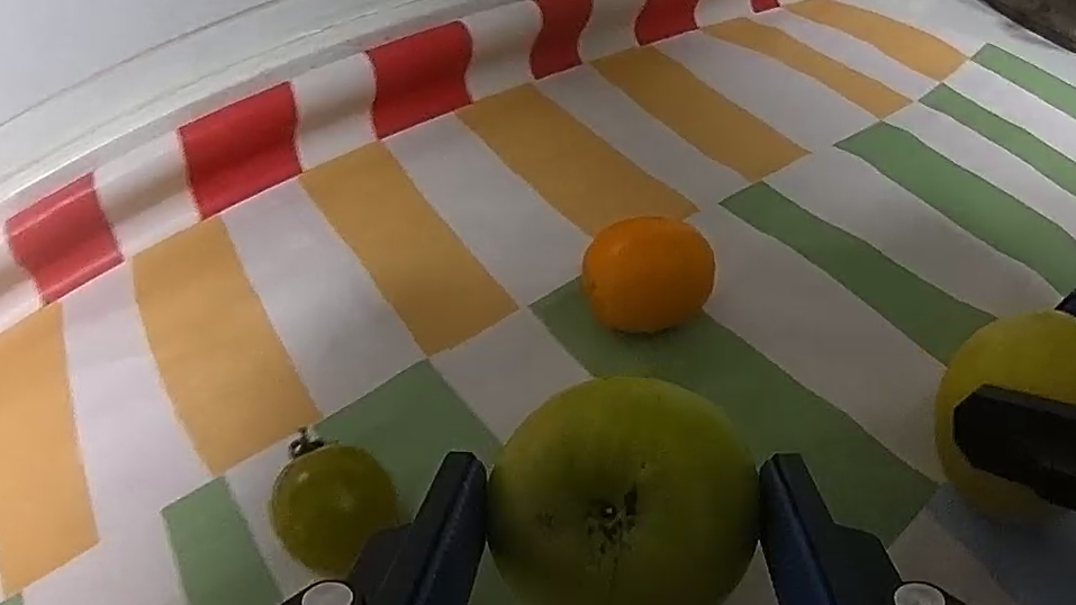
Turn the image upside down: which of the green apple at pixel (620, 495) or the orange at pixel (644, 272) would now appear higher? Format: JSON
Answer:
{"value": "the green apple"}
If the yellow-green fruit at pixel (333, 495) and the orange at pixel (644, 272) were packed into a tray keeping their left-to-right order from the photo, which end would the yellow-green fruit at pixel (333, 495) go in, right or left? Format: JSON
Answer:
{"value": "left"}
Suppose a calibration error shifted a marker from the green apple to the yellow-green fruit at pixel (333, 495). In which direction is the shift, left or right? Format: JSON
Answer:
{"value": "left"}
If a depth cutoff kept only the closer of the orange at pixel (644, 272) and the green apple, would the orange at pixel (644, 272) be cut out? Format: JSON
Answer:
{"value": "yes"}
